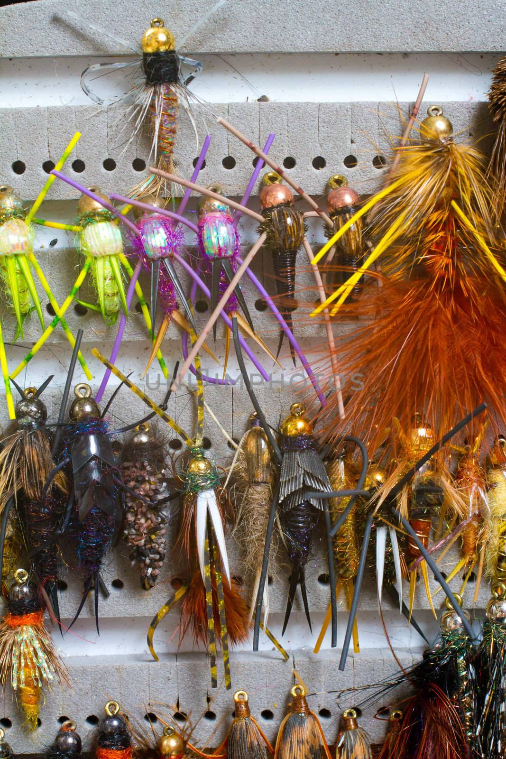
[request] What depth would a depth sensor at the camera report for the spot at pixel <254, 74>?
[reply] 10.2 centimetres
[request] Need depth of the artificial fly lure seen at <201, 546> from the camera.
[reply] 9.4 centimetres
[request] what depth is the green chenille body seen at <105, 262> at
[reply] 9.6 centimetres
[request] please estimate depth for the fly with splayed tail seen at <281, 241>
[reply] 9.5 centimetres
